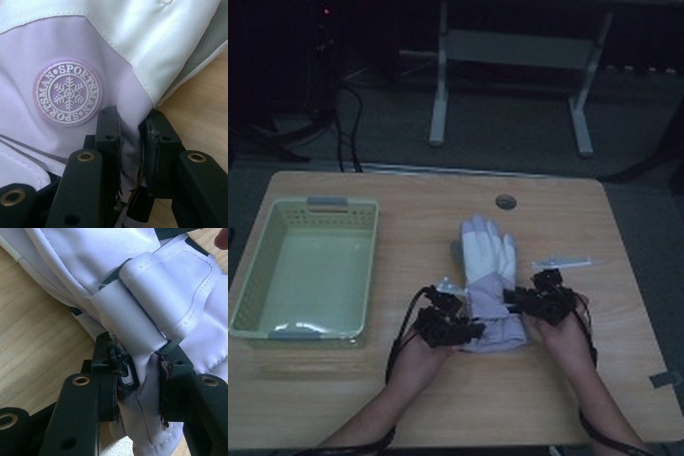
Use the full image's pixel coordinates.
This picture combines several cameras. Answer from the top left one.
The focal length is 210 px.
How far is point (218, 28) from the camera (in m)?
0.102
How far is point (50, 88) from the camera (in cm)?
8.8
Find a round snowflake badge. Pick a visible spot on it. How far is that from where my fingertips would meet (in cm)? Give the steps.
Where the fingertips would meet: at (125, 127), depth: about 11.2 cm
Round snowflake badge: at (68, 92), depth: about 9.0 cm
Ahead = object depth - fingertip depth = 9.0 - 11.2 = -2.2 cm
Right of the fingertips: about -2.6 cm
Down from the fingertips: about -1.6 cm
Total distance = sqrt(ahead^2 + right^2 + down^2) = sqrt((-2.2)^2 + (-2.6)^2 + (-1.6)^2) = 3.8 cm
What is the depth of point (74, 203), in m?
0.051
